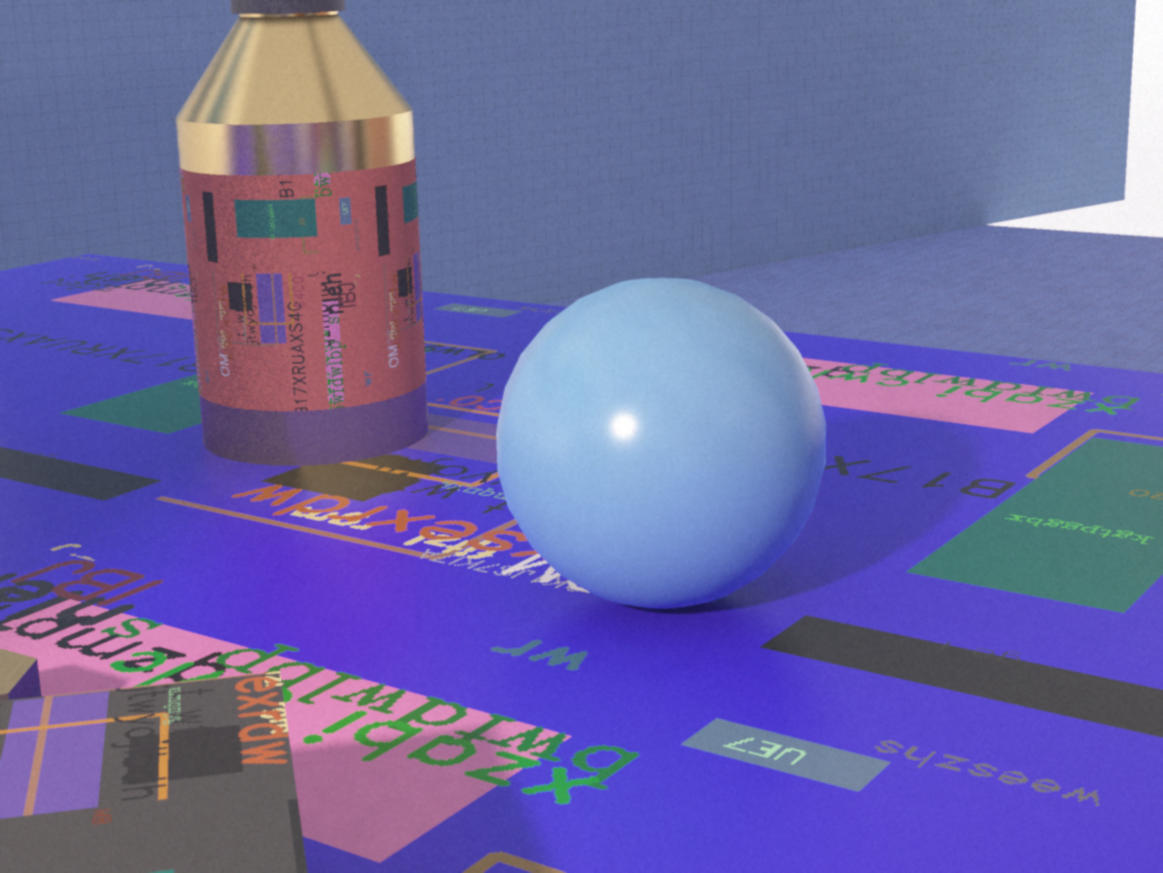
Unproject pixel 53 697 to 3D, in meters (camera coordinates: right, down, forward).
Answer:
(-0.074, 0.036, 0.244)

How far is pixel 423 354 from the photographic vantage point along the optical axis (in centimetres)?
48.6

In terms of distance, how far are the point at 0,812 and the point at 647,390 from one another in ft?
0.489

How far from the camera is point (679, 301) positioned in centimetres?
33.7

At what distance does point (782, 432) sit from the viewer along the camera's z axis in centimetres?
33.1

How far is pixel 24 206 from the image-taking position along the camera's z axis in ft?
10.436

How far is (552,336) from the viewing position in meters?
0.341

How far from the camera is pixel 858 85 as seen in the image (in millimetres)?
4474

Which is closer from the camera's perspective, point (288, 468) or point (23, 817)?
point (23, 817)

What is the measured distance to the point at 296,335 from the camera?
17.93 inches

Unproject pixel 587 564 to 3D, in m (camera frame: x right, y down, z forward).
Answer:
(0.001, 0.024, 0.337)

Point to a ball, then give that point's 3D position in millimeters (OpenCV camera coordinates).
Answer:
(661,442), at (15, 1, 322)

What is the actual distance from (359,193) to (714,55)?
3810mm

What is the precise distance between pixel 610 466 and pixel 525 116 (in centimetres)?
358.9

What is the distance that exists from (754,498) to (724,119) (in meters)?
3.969

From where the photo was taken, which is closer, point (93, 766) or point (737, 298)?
point (93, 766)

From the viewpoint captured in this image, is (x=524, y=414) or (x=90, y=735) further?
(x=524, y=414)

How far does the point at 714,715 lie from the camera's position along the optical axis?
309 mm
